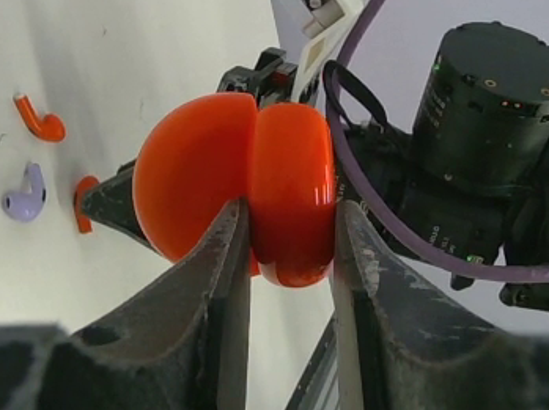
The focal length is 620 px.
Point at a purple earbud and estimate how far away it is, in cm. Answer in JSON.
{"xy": [21, 205], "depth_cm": 29.1}
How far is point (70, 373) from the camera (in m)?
0.04
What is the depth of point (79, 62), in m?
0.37
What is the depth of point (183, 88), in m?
0.49
